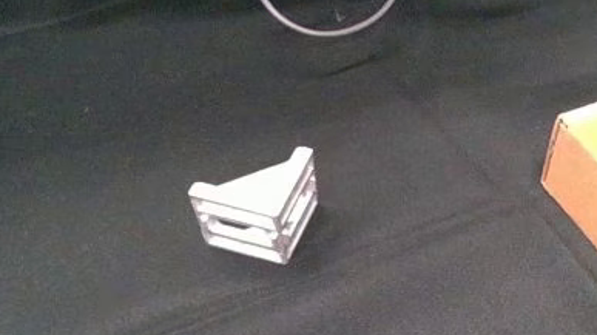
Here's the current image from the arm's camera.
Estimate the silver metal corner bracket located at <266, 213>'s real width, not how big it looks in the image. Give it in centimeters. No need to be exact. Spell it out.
Five centimetres
